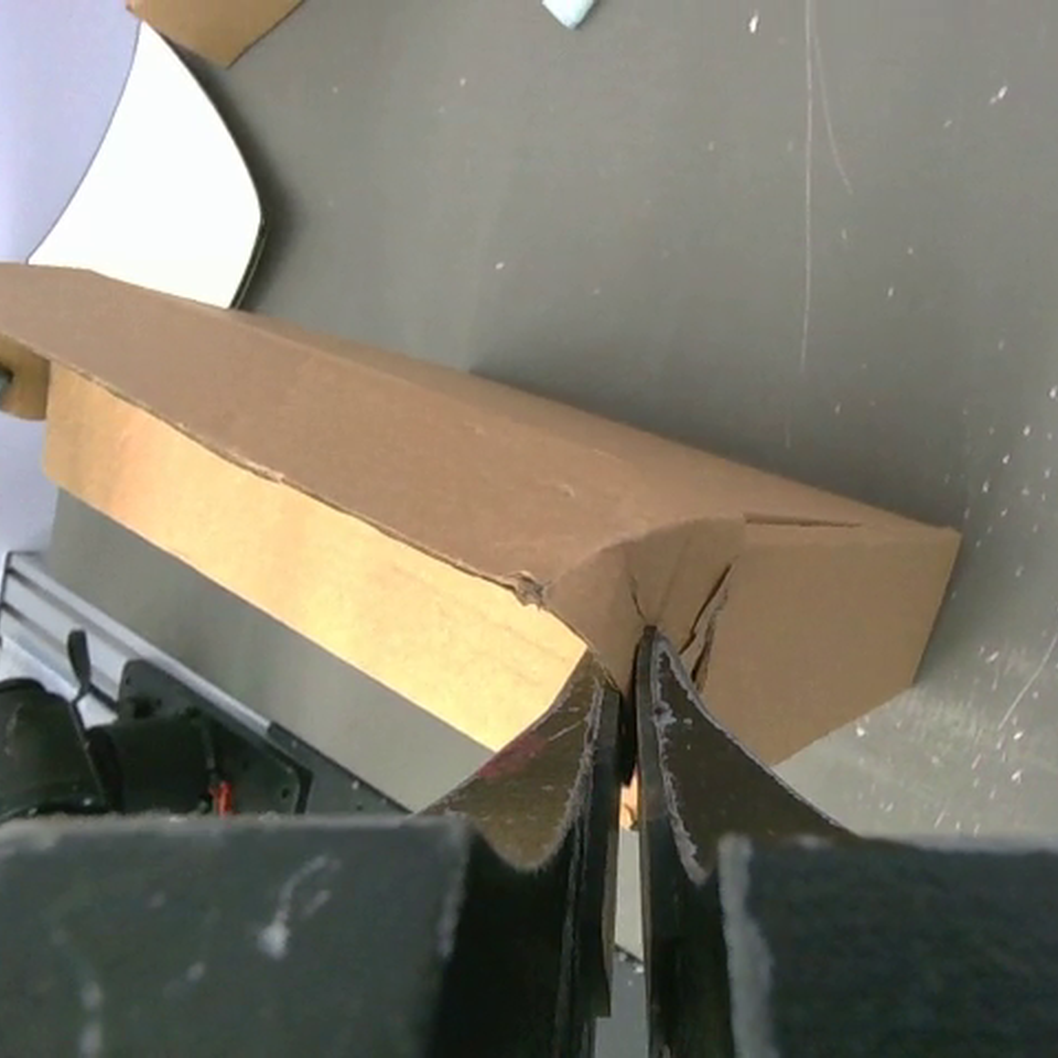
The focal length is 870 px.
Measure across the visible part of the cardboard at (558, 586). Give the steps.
True span ≈ 30.6 cm
Edge pixels: (19, 411), (891, 694)
Span in pixels = √((891 - 19)² + (694 - 411)²) = 917 px
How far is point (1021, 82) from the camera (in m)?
0.31
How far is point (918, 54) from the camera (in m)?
0.33
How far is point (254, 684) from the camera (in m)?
0.53
